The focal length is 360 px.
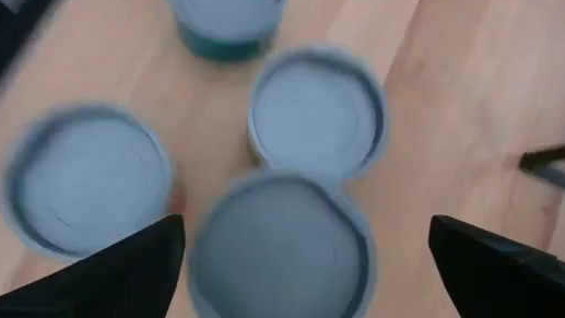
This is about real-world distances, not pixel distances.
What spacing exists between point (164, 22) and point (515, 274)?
216 mm

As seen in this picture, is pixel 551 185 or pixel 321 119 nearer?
pixel 321 119

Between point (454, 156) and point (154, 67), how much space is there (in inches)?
7.59

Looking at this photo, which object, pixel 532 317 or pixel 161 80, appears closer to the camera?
pixel 532 317

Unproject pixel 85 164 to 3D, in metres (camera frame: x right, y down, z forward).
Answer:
(-0.082, 0.002, 0.147)

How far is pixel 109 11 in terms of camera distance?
0.214 meters

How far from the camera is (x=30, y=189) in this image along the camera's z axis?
5.58 inches

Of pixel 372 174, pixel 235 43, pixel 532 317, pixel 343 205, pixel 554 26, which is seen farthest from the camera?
pixel 554 26

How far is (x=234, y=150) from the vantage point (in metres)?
0.208

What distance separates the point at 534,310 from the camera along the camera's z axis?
0.228ft

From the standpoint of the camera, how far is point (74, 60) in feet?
0.675

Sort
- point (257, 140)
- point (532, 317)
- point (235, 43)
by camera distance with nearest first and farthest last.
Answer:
point (532, 317), point (257, 140), point (235, 43)

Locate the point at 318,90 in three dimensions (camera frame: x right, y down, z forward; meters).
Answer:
(0.017, -0.032, 0.166)

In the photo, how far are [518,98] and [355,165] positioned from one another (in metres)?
0.154

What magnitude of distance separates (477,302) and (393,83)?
16.7 cm

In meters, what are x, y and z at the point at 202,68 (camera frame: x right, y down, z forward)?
(-0.048, -0.054, 0.215)

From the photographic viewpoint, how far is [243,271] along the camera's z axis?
0.122 meters

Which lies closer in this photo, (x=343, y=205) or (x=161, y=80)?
(x=343, y=205)

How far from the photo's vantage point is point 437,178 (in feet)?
0.727

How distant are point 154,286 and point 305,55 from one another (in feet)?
0.396

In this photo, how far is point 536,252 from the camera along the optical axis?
0.078 meters

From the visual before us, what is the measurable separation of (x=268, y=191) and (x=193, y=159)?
0.090 meters

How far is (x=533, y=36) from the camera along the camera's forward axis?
25.0cm
